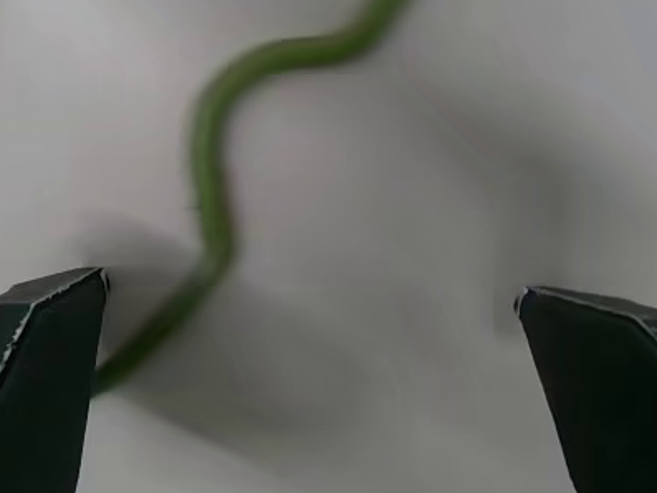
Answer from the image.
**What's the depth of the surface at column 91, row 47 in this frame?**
8.4 cm

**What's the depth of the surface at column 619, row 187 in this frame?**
10.5 cm

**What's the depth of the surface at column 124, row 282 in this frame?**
9.5 cm

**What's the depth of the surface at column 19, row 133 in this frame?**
8.5 cm

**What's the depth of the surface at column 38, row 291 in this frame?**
8.1 cm

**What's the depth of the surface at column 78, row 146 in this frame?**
8.7 cm

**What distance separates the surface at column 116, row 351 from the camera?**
9.8 cm

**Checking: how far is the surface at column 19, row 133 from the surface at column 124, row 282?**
2.5 cm

